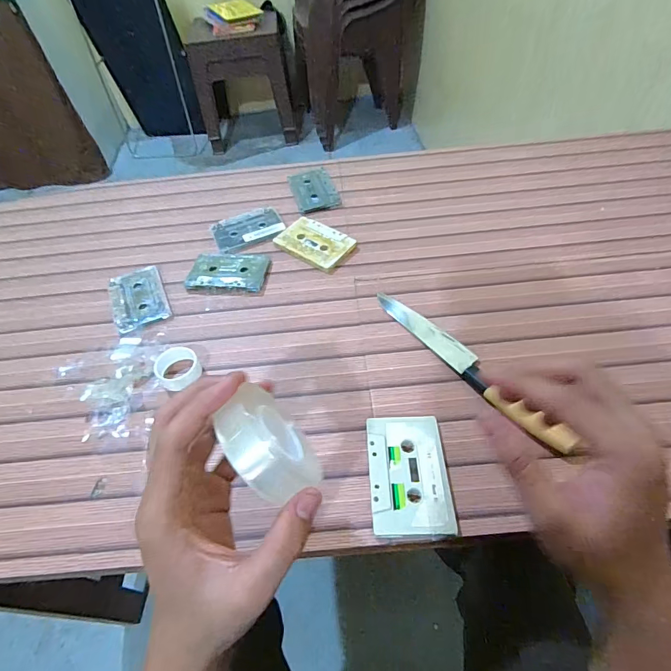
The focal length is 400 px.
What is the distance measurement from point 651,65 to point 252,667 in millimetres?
1110

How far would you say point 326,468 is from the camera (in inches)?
13.73

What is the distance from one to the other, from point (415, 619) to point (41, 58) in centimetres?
255.7

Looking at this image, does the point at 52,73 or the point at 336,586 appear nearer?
the point at 336,586

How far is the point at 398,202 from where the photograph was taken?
1.962ft

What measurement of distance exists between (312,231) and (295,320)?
0.152m

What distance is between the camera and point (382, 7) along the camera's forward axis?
197.0 centimetres

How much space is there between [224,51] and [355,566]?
7.934 feet

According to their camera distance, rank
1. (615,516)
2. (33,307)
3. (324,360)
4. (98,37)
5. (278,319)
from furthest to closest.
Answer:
(98,37) > (33,307) > (278,319) > (324,360) > (615,516)

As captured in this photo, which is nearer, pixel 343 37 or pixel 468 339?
pixel 468 339

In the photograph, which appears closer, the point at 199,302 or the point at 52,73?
the point at 199,302

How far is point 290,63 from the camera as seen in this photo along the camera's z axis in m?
2.333

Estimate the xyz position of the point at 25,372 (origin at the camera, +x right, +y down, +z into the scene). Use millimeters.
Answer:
(-349, 42, 449)

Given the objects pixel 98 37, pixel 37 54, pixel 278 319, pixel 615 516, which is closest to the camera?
pixel 615 516

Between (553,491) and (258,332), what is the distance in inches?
12.93

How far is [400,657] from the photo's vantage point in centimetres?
82.4

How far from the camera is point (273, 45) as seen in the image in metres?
2.096

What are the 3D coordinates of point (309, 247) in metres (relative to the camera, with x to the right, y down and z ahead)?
(-0.035, -0.116, 0.527)

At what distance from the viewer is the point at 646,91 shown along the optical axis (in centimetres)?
74.4

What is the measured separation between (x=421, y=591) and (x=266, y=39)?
98.22 inches

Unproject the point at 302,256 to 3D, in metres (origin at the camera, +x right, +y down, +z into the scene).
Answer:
(-0.043, -0.103, 0.522)

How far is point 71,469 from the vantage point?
36.5cm

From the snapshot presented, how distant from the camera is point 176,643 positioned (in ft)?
0.711
